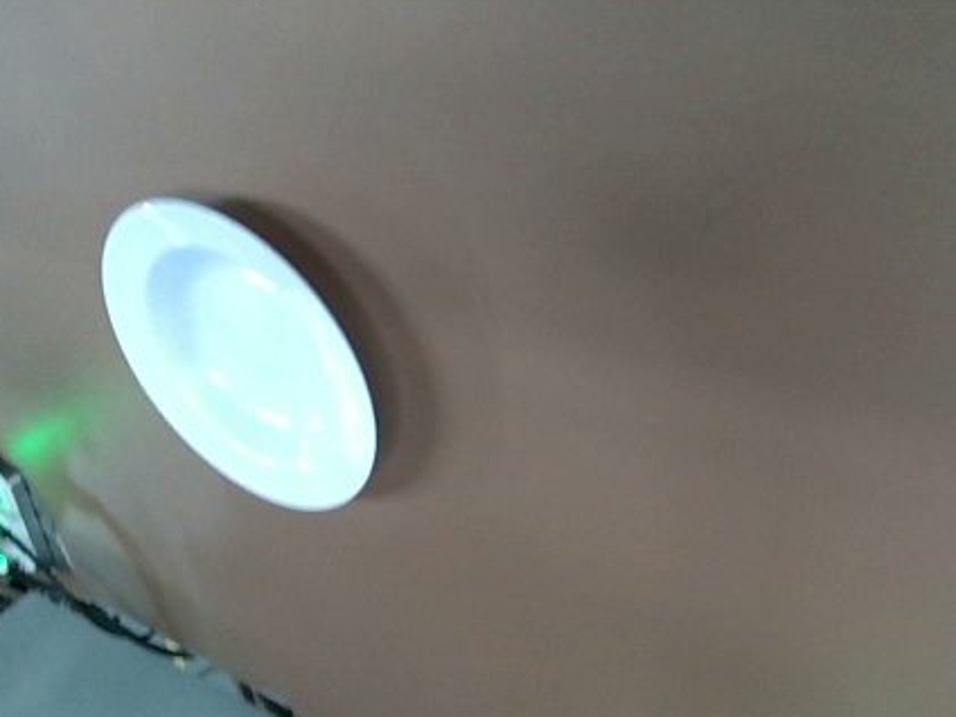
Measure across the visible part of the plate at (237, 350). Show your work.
Physical size ≈ 21.7 cm
Opposite edges: (123, 212), (354, 495)
Size in the image = √((354 − 123)² + (495 − 212)²) = 365 px
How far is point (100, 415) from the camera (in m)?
0.761
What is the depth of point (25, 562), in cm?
100.7
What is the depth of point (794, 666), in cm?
49.7
